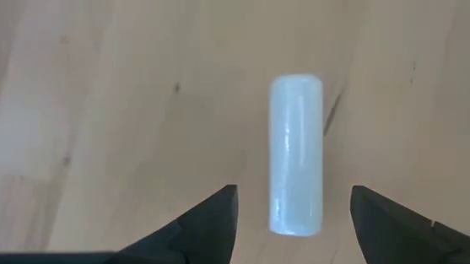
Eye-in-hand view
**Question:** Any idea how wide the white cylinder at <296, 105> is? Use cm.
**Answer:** 2.4

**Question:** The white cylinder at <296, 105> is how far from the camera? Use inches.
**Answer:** 4.9

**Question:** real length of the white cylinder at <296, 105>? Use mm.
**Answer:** 73

